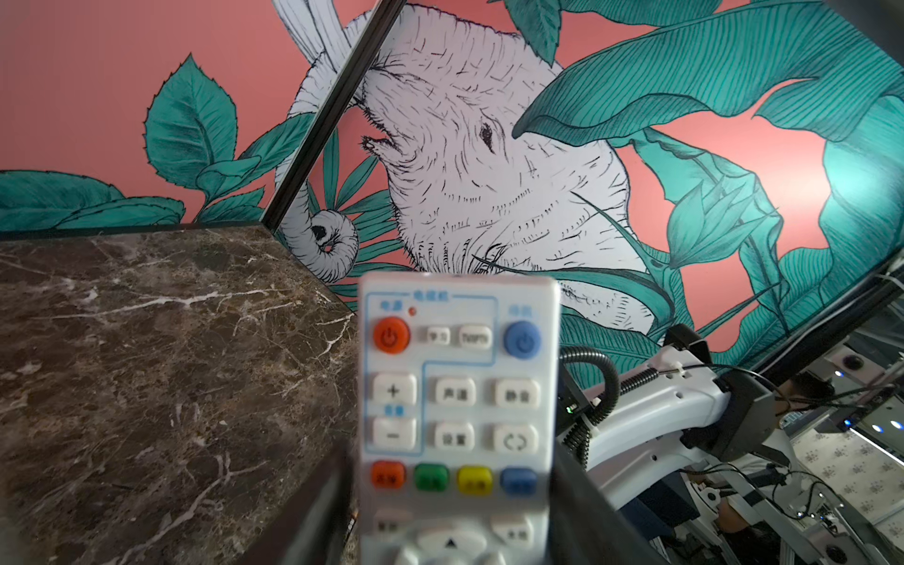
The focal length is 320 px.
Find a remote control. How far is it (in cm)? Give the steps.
Pixel: (459, 338)
Edges: (359, 418), (553, 419)
Size in pixels = √((553 - 359)² + (419 - 418)²) = 194 px
True size ≈ 4.7 cm
Distance = focal length × true size / size in pixels = 320 × 4.7 / 194 = 7.8 cm
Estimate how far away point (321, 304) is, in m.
0.677
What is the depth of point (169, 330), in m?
0.424
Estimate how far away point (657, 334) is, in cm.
65.6
